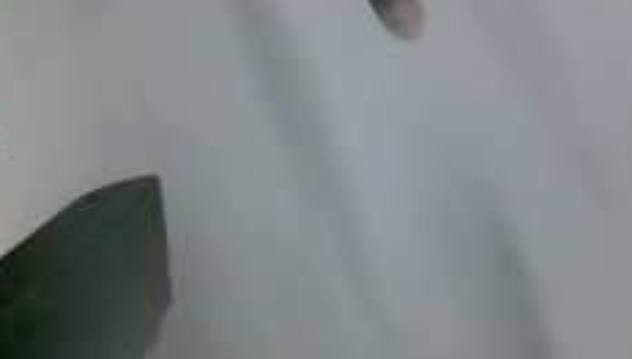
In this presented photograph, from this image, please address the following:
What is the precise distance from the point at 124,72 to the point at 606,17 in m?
0.155

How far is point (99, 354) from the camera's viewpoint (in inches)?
3.03

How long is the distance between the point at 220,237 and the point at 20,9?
0.356 feet

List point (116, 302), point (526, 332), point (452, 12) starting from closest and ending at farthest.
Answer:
1. point (116, 302)
2. point (526, 332)
3. point (452, 12)

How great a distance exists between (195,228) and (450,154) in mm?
80

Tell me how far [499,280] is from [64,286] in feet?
0.414

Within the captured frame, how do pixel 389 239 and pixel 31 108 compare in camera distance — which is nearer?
pixel 389 239

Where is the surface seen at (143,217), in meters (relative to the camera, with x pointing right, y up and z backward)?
(-0.025, -0.006, -0.090)

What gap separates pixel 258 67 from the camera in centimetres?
19.2

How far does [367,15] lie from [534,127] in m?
0.064

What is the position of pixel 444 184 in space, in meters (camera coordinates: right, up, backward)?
(0.039, -0.002, -0.174)

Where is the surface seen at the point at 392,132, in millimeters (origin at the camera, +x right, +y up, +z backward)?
(24, 14, -180)

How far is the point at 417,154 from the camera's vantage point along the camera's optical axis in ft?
0.583

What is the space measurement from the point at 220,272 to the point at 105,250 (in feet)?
0.334

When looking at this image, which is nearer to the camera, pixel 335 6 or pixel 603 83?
pixel 603 83

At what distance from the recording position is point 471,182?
0.173 meters

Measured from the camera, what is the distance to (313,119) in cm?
18.5

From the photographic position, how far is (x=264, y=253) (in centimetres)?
17.8

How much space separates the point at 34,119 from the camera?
0.200 meters

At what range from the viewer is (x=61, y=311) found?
6.9 cm

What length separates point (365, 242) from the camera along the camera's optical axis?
174 millimetres

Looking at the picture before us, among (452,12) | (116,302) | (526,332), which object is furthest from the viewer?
(452,12)

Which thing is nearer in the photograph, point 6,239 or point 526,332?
point 526,332
